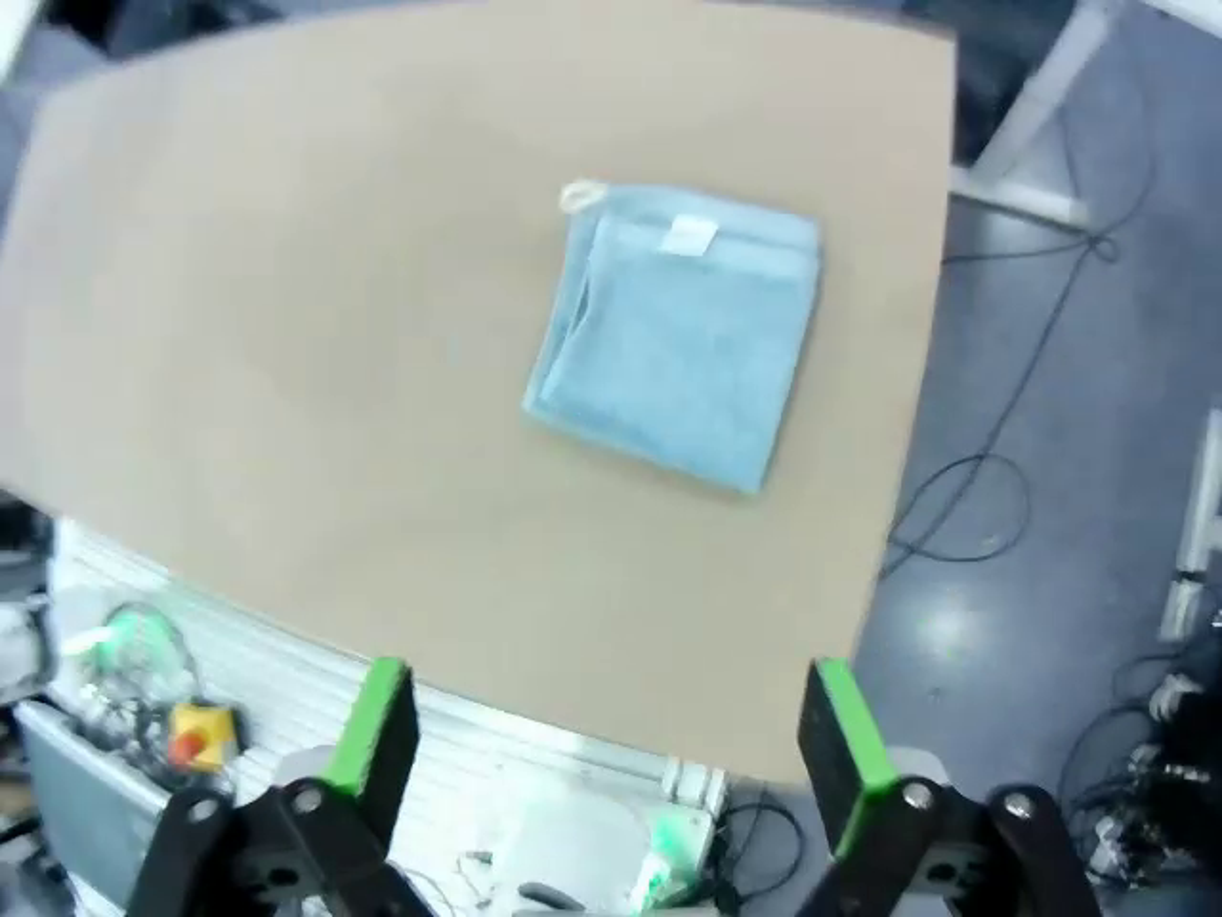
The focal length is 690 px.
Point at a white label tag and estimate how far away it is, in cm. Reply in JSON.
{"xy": [690, 232], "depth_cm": 46.1}
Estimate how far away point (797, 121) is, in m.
0.454
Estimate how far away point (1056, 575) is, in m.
1.216
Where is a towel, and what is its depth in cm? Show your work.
Location: (678, 333)
Endpoints: (639, 456), (702, 194)
Apparent span = sqrt((702 - 639)^2 + (456 - 194)^2) = 269 px
Actual span ≈ 19.1 cm
Distance from the camera = focal length * actual span / apparent span = 690 * 19.1 / 269 = 49.0 cm
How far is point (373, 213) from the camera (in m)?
0.538
